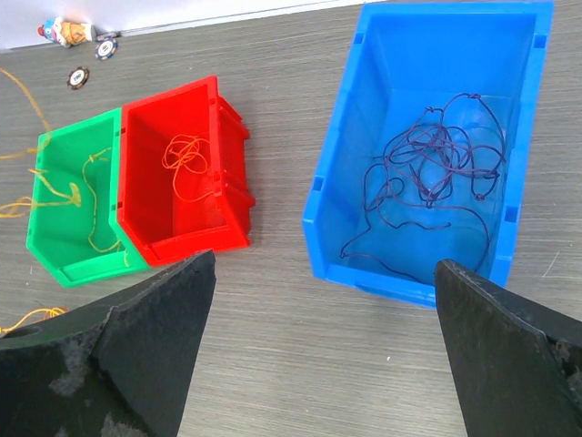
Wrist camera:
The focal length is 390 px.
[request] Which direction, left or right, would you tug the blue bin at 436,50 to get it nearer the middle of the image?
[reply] Left
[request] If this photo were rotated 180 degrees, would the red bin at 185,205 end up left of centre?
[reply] No
